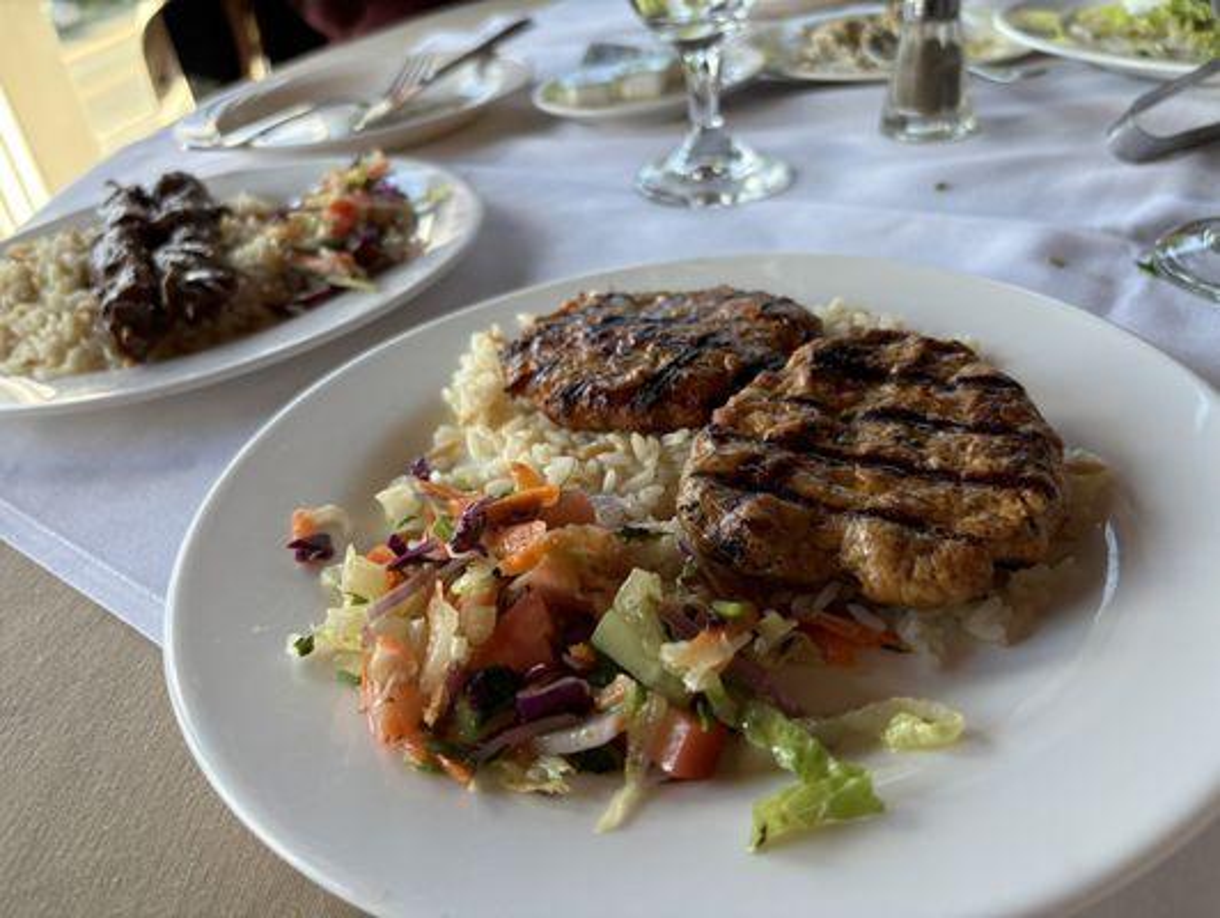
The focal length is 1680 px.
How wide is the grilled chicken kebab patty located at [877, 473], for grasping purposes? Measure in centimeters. approx. 7.6 cm
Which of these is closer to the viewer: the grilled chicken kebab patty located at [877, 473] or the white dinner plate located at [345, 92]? the grilled chicken kebab patty
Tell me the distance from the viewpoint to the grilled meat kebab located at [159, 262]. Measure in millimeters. approx. 659 mm
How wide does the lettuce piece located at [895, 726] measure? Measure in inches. approx. 0.5 in
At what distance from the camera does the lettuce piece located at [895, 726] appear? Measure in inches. approx. 16.7 in
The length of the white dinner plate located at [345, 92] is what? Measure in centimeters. approx. 18.5 cm
